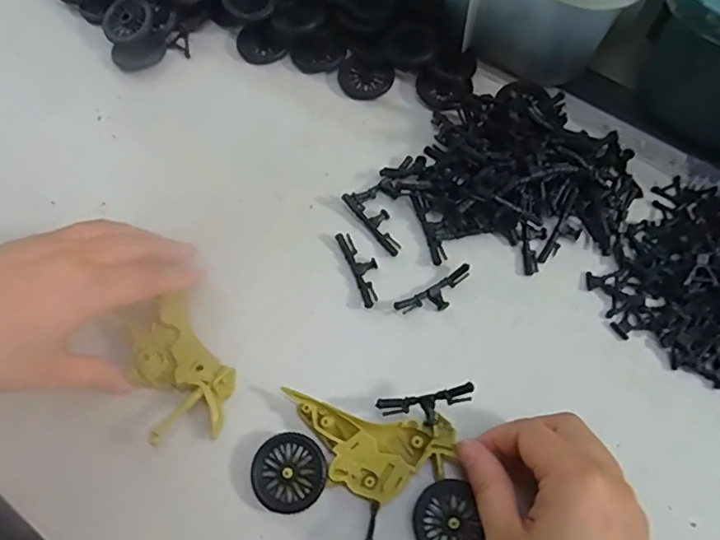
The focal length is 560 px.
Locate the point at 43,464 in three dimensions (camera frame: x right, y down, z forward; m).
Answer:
(-0.162, 0.100, 0.287)

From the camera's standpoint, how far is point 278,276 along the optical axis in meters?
0.33

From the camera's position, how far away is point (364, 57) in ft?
1.26

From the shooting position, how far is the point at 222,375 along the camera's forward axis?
0.30m

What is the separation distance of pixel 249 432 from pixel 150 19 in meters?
0.29

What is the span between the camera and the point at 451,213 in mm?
340

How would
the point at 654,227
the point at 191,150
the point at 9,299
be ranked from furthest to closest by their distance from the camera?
the point at 191,150 > the point at 654,227 > the point at 9,299

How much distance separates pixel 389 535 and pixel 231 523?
0.08m

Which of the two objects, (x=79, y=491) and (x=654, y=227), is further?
(x=654, y=227)

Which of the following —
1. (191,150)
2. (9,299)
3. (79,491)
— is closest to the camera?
(9,299)

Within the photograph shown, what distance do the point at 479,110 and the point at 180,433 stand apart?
25.9 centimetres

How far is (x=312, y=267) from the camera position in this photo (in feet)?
1.07

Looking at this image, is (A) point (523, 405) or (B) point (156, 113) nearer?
(A) point (523, 405)

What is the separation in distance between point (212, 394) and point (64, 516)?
91 millimetres

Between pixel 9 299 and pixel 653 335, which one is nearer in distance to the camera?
pixel 9 299

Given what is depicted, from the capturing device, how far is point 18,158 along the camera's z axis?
14.57 inches

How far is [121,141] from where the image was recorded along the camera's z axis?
37.3 cm

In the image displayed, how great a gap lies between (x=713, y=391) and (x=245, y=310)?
0.845 ft

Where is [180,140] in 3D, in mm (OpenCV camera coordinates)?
(-119, -86, 371)

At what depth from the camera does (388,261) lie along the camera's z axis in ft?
1.09

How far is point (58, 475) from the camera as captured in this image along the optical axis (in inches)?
11.27

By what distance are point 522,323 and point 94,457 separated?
0.796 ft

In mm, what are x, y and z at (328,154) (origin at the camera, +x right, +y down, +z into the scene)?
(-21, -75, 363)
